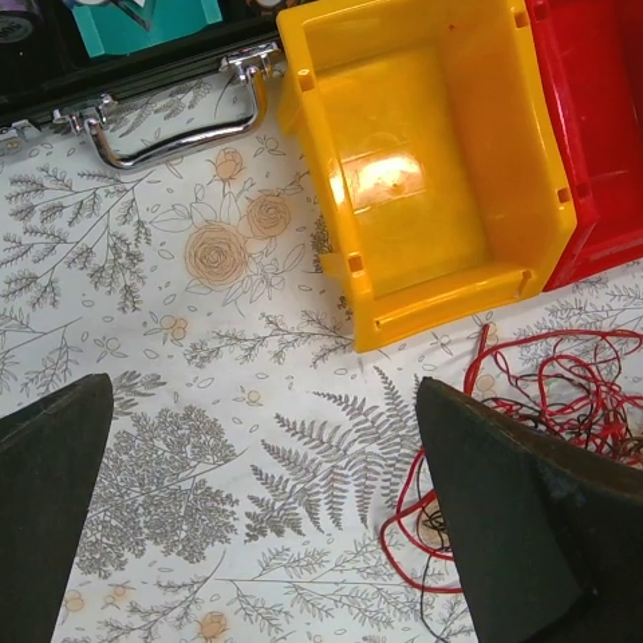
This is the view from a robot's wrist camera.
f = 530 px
Query: Would a small pan to the left move the red plastic bin at (620, 60) closer to the edge of the picture?
Result: yes
Query: If you faced the camera, which of your ears, left or right, would be nearer to the red plastic bin at (620, 60)?
Result: left
